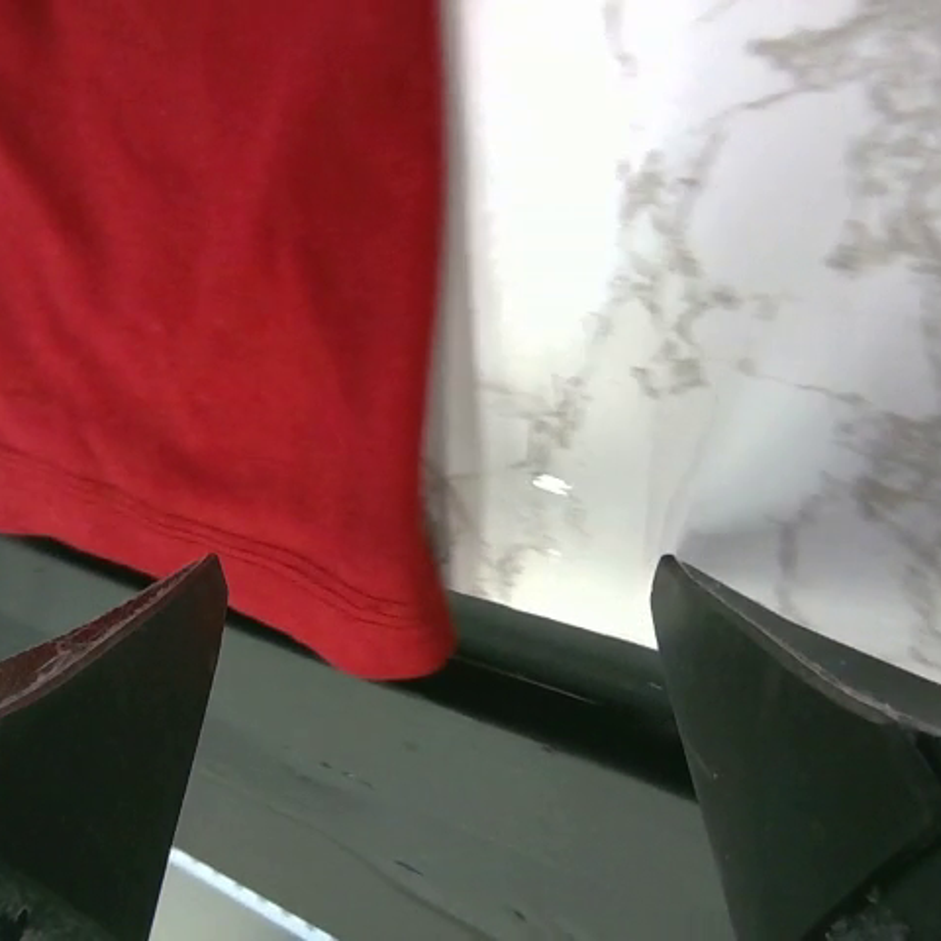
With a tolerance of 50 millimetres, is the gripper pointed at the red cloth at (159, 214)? no
